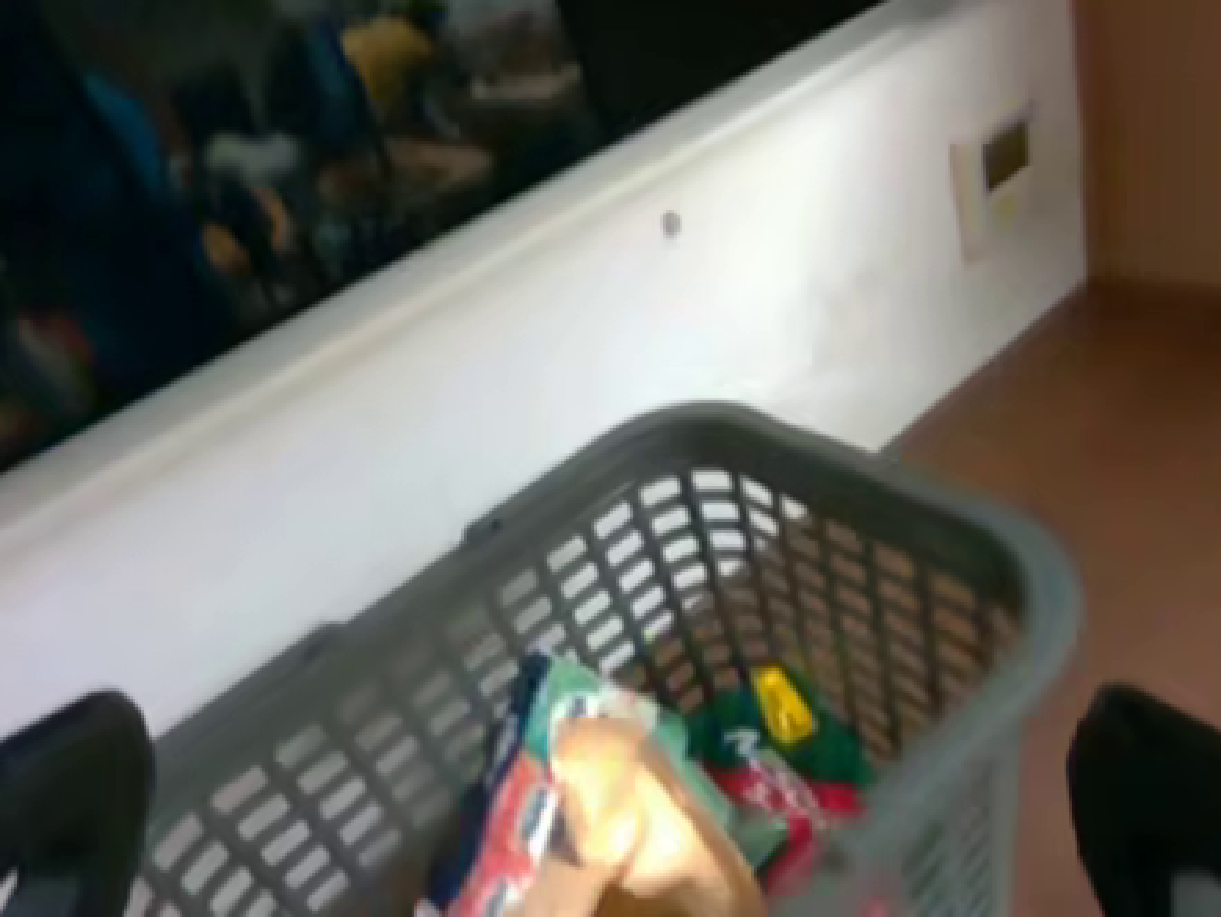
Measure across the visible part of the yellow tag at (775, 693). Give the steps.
Physical span: about 5.0 cm
Opposite edges: (763, 668), (797, 737)
Span in the image = sqrt((797 - 763)^2 + (737 - 668)^2) = 77 px
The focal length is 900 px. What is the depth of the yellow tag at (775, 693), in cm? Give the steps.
Distance from the camera = focal length * physical span / span in the image = 900 * 5.0 / 77 = 58.4 cm
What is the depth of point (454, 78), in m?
0.612
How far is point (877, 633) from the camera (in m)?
0.505
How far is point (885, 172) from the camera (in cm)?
82.4
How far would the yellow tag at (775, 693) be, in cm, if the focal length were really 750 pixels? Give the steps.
Distance from the camera = focal length * physical span / span in the image = 750 * 5.0 / 77 = 48.7 cm
